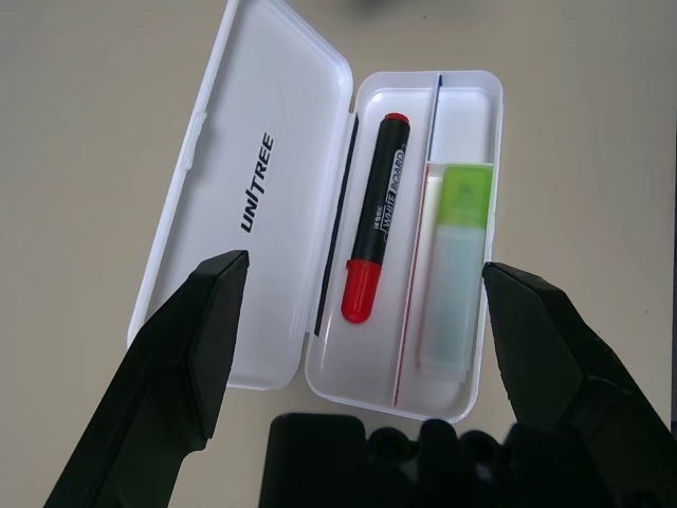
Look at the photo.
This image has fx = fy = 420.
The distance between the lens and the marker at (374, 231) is 230 millimetres.
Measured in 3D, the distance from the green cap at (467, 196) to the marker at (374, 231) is 53 millimetres.
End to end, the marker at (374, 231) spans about 126 millimetres.
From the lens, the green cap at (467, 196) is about 226 millimetres away.
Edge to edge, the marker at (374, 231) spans 17 millimetres.
